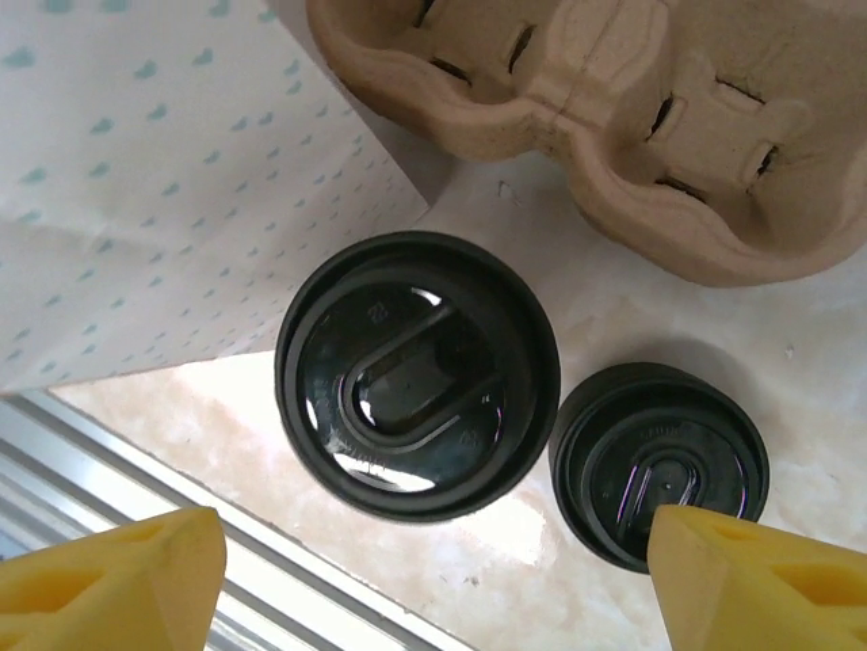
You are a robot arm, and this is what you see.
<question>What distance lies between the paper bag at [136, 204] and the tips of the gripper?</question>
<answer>Approx. 8.5 centimeters.</answer>
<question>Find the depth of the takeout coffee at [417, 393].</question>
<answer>Approx. 15.3 centimeters.</answer>
